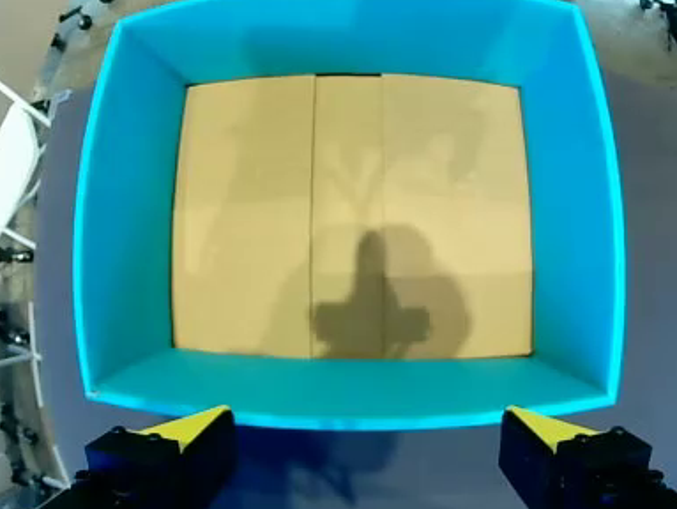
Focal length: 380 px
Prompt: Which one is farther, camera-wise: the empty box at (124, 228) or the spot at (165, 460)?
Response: the empty box at (124, 228)

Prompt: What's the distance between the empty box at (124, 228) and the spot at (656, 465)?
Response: roughly 66.6 cm

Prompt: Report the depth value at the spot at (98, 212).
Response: roughly 23.8 cm

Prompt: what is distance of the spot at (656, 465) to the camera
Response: roughly 29.8 cm

